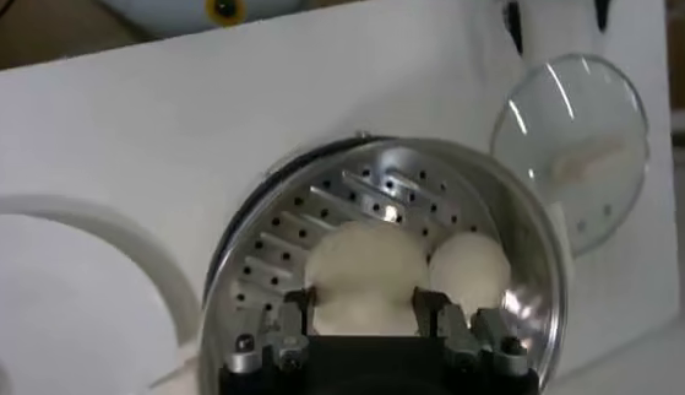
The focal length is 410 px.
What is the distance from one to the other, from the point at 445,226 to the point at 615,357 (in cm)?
49.0

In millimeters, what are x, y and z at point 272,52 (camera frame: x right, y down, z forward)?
(-77, -160, 451)

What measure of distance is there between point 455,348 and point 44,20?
1081 mm

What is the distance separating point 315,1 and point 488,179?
81.6cm

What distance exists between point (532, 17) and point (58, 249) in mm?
614

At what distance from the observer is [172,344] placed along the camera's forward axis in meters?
0.438

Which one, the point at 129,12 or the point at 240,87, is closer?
the point at 240,87

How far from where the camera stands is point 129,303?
0.427 metres

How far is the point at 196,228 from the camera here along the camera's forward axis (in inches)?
17.82

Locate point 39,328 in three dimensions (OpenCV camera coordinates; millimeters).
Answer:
(-312, 134, 415)

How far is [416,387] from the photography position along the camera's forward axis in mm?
134

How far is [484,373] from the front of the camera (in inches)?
5.73

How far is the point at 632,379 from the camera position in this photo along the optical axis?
589mm

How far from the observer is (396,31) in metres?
0.486

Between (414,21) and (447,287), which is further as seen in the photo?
(414,21)

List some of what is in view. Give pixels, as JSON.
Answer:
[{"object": "bun", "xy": [363, 285]}]

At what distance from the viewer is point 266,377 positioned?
5.49 inches
